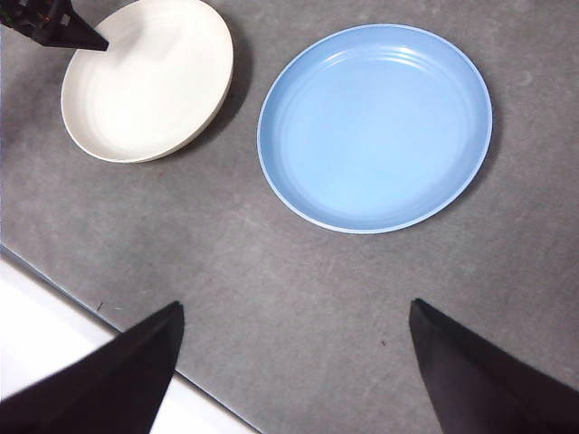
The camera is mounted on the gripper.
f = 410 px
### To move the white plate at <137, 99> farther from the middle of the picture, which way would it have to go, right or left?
left

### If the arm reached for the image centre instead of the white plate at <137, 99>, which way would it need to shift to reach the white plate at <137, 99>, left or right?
left

